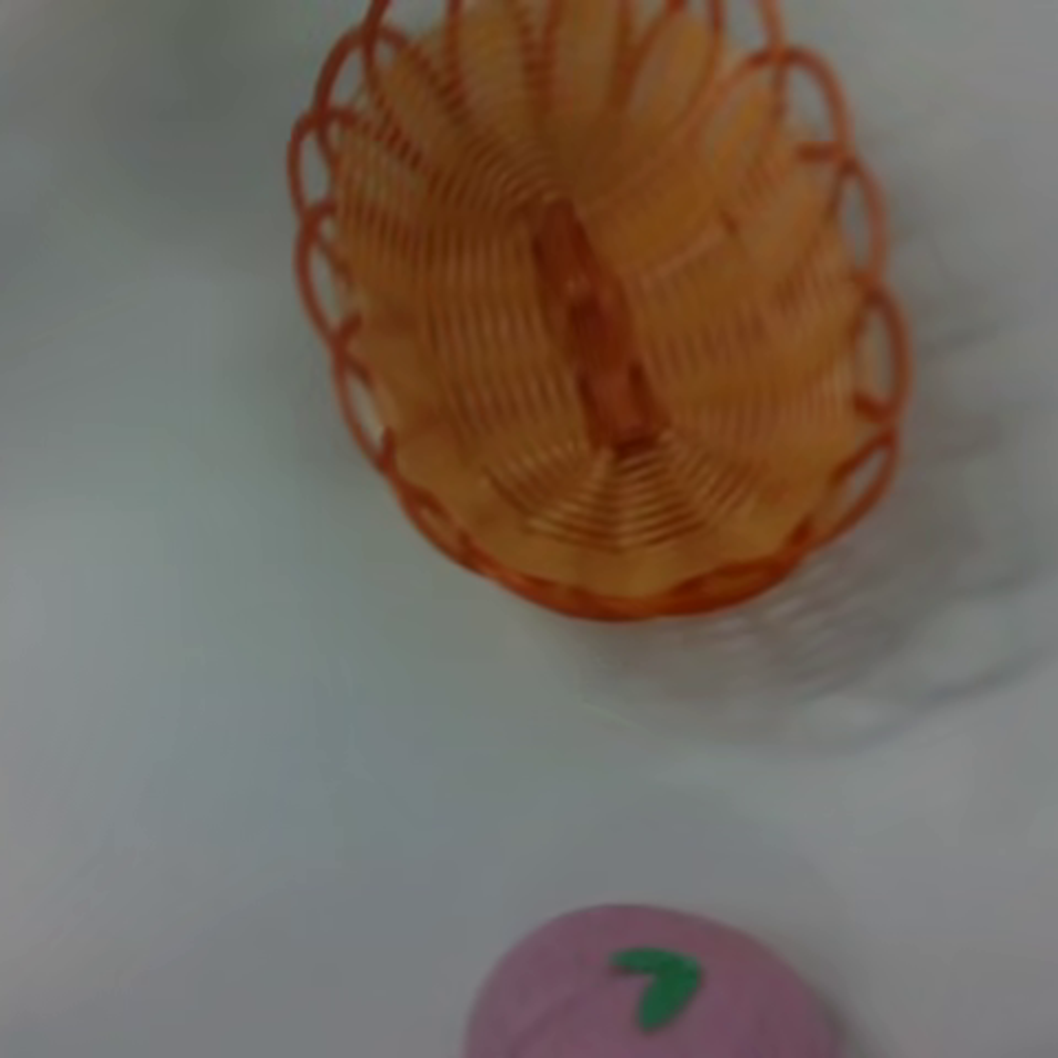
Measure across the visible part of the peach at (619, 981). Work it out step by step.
Actual size ≈ 6.1 cm
Edge pixels: (488, 981), (803, 981)
Size in pixels = 803 − 488 = 315 px
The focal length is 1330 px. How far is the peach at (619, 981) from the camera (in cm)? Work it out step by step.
Distance from the camera = focal length × actual size ÷ size in pixels = 1330 × 6.1 ÷ 315 = 25.8 cm
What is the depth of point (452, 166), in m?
0.338
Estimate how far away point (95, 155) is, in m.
0.375
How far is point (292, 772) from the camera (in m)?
0.292
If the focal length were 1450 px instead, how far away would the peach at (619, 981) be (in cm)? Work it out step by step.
Distance from the camera = focal length × actual size ÷ size in pixels = 1450 × 6.1 ÷ 315 = 28.1 cm
